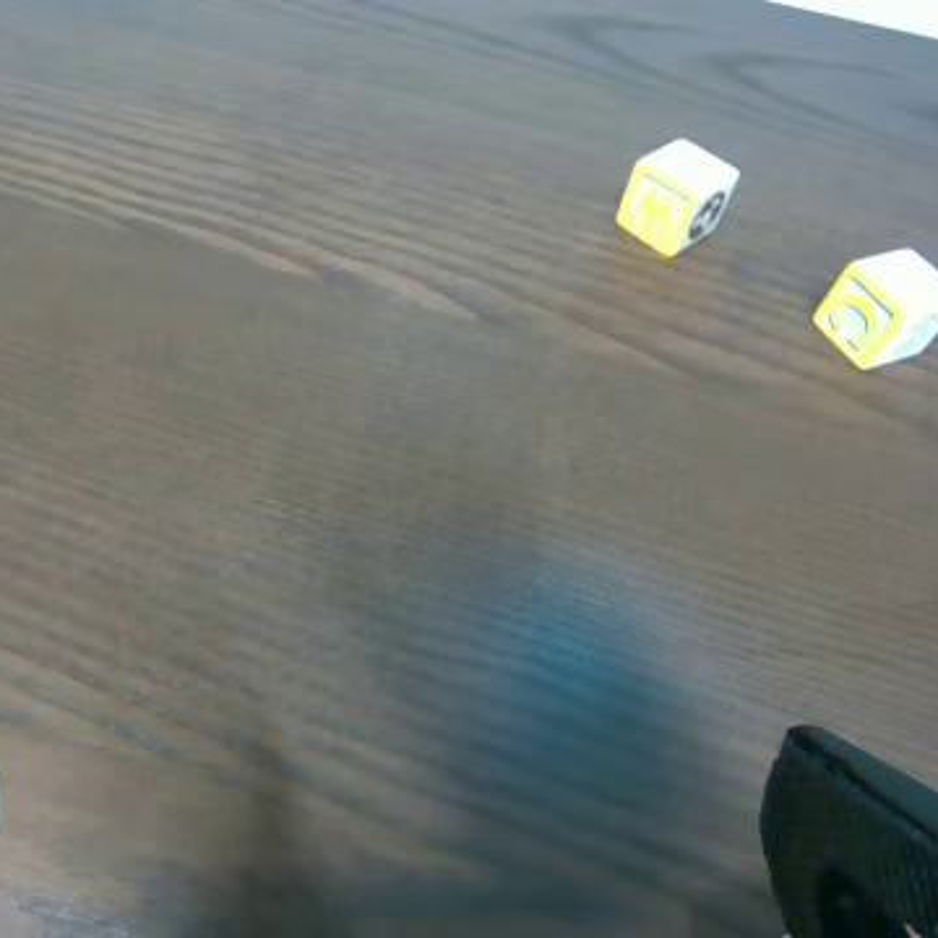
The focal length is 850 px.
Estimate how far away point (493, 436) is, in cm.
27.4
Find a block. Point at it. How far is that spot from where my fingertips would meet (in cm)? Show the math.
Where the fingertips would meet: pixel (364, 770), depth ≈ 9.5 cm
Block: pixel (673, 207), depth ≈ 32.9 cm
Forward = object depth - fingertip depth = 32.9 - 9.5 = 23.4 cm
Right of the fingertips ≈ 11.8 cm
Down from the fingertips ≈ -13.6 cm
Straight-line distance = √(forward² + right² + down²) = √(23.4² + 11.8² + (-13.6)²) = 29.5 cm
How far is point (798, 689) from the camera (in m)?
0.23
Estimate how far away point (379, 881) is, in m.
0.19
